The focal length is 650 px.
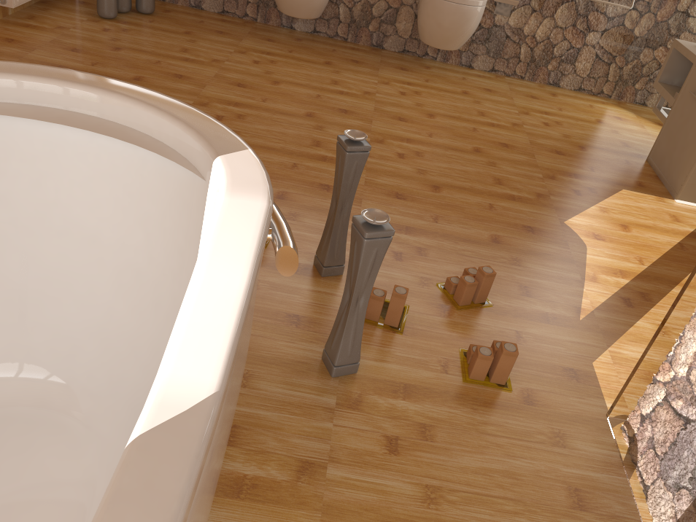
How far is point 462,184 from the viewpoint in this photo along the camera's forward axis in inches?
111

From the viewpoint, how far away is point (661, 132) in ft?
11.1

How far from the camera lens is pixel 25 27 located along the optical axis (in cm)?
337

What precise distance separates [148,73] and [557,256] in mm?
2118

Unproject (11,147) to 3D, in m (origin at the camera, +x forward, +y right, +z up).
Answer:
(1.29, -0.67, 0.22)

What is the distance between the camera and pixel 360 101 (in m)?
3.40

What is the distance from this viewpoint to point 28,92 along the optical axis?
1.25 metres

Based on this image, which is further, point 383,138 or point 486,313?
point 383,138

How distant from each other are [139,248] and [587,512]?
1.18 meters

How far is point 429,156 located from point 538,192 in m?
0.52

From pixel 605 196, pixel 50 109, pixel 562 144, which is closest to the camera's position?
pixel 50 109

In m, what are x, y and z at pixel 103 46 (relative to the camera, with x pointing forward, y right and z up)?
(3.36, -1.26, 1.11)

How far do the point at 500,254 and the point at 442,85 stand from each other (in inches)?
71.0

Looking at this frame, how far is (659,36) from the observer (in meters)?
4.05

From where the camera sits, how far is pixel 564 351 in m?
1.98

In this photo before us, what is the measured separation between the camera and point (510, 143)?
3310 mm

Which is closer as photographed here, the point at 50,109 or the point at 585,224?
the point at 50,109

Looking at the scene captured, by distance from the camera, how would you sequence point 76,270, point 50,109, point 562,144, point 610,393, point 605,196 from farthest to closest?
point 562,144, point 605,196, point 610,393, point 76,270, point 50,109

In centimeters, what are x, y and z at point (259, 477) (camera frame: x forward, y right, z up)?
(142, -19, -48)

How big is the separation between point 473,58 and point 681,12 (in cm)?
127

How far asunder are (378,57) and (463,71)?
22.6 inches

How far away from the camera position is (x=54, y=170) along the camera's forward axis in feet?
4.35

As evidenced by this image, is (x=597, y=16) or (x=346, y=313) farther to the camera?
(x=597, y=16)
